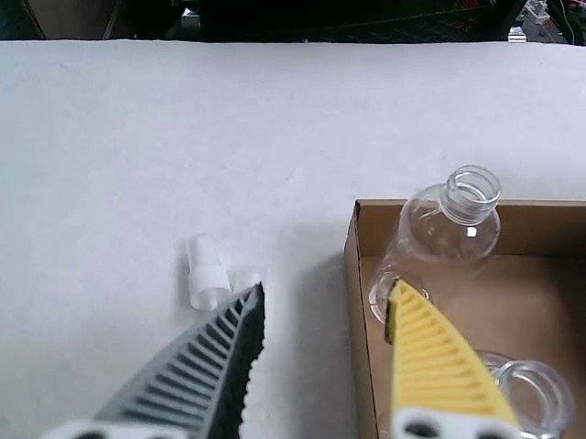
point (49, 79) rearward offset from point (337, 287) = 8.3 cm
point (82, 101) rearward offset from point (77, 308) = 7.8 cm
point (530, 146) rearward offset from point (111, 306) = 7.6 cm
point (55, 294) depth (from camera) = 25.5 cm
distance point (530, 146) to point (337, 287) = 20.2 cm
